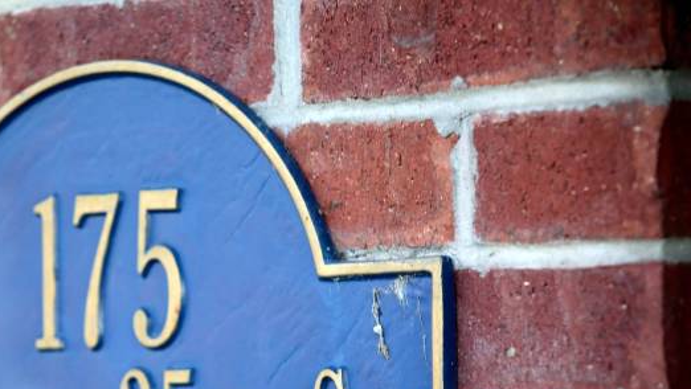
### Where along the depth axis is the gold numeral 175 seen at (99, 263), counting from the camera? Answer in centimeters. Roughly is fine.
approx. 112 cm

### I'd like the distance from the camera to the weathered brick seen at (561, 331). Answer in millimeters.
approx. 1024 mm

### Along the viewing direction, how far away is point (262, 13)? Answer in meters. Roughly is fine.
approx. 1.10 m

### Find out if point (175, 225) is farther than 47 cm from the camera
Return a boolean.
true

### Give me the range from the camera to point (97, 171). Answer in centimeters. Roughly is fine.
approx. 113 cm

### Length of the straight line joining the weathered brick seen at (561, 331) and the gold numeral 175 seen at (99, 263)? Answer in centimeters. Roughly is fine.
approx. 24 cm

